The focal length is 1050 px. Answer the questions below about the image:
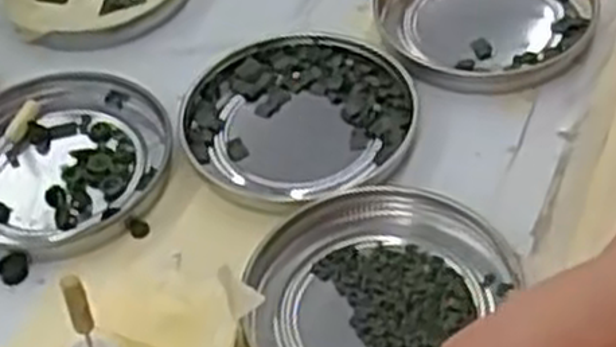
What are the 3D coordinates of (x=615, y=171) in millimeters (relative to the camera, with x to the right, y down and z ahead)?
(96, -1, 329)

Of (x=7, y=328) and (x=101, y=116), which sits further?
(x=101, y=116)

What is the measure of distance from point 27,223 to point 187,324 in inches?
3.78

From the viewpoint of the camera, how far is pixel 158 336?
26.8cm

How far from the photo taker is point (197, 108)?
0.368 meters

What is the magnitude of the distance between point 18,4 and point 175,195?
12.8 centimetres

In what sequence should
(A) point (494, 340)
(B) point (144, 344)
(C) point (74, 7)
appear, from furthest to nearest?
(C) point (74, 7) > (B) point (144, 344) > (A) point (494, 340)

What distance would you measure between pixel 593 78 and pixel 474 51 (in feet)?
0.142

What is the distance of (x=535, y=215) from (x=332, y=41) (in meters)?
0.102

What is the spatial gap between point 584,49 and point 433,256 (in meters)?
0.104

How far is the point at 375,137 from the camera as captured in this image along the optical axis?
0.355 metres

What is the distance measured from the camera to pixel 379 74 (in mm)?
370

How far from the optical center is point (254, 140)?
14.06 inches

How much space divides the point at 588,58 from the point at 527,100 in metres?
0.028

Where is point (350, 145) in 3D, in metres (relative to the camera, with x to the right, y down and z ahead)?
(0.014, -0.009, 0.356)

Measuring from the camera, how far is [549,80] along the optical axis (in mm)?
365

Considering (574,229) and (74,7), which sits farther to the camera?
(74,7)

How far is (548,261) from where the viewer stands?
316mm

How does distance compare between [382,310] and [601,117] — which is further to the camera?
[601,117]

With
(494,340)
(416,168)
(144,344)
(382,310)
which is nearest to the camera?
(494,340)

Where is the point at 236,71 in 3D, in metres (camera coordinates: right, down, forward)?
(-0.026, -0.037, 0.379)

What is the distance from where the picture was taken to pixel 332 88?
14.60 inches

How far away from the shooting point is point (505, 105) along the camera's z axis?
14.24 inches
